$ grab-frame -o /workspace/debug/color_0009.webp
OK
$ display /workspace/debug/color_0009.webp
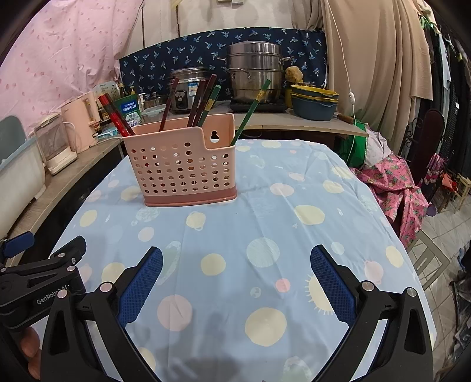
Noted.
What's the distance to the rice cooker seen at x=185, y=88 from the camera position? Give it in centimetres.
78.8 cm
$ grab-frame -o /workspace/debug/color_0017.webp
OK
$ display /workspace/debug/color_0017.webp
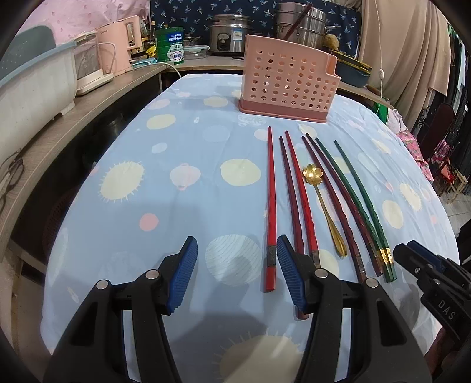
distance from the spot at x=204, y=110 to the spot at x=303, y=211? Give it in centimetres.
24.2 cm
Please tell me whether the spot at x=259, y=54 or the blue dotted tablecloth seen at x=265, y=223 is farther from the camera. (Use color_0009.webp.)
the spot at x=259, y=54
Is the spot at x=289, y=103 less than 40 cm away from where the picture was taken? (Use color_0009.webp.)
no
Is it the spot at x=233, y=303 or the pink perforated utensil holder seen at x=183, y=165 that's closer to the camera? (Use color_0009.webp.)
the spot at x=233, y=303
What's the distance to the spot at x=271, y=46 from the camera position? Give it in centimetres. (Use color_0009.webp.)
60.7 cm
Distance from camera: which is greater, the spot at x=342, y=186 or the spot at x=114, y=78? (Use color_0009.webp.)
the spot at x=114, y=78
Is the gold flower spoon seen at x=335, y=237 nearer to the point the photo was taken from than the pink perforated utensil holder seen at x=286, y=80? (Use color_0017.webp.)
yes
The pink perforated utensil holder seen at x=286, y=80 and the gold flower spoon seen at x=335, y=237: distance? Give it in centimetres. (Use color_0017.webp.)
25.5 cm
